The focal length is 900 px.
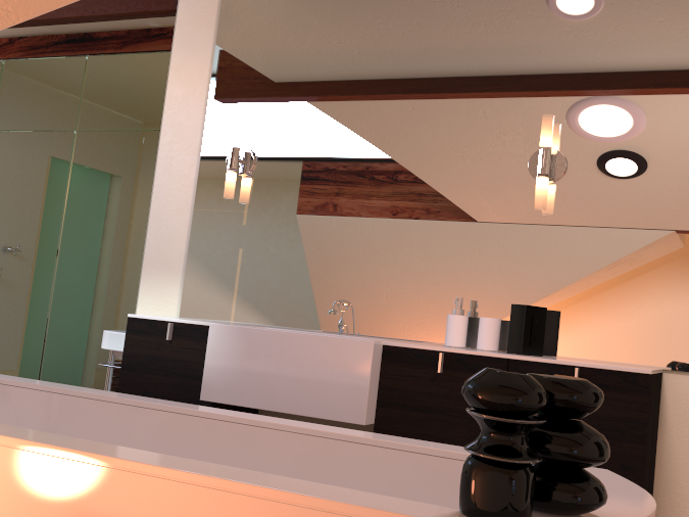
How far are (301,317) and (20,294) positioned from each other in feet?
8.70

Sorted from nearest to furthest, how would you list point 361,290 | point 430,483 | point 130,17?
point 430,483
point 361,290
point 130,17

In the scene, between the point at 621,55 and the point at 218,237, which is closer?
the point at 621,55

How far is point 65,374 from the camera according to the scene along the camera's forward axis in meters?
5.24

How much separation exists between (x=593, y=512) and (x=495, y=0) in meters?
2.38

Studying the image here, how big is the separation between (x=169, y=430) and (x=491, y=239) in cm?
147

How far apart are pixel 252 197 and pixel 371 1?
2.99 feet

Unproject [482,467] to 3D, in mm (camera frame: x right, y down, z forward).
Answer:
(189, 288, 1263)

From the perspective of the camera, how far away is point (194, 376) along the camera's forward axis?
3.24m

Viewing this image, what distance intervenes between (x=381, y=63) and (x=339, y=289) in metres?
0.89

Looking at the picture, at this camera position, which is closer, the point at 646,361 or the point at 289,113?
the point at 646,361

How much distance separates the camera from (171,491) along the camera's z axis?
140cm

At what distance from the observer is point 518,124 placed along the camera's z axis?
3259 millimetres

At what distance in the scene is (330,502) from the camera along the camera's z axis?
4.25 feet

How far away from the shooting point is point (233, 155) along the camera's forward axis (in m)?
3.62

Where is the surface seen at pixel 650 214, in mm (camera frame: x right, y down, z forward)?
(1011, -148, 3038)

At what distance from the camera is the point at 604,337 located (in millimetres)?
3052

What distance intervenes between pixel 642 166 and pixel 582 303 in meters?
0.50

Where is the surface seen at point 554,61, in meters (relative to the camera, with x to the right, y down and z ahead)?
(0.75, -0.70, 3.24)

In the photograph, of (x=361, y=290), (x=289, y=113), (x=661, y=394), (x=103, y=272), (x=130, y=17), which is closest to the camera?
(x=661, y=394)

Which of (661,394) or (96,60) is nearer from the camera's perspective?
(661,394)

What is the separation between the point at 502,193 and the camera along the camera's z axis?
3.24m

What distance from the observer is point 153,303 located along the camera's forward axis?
12.5 ft
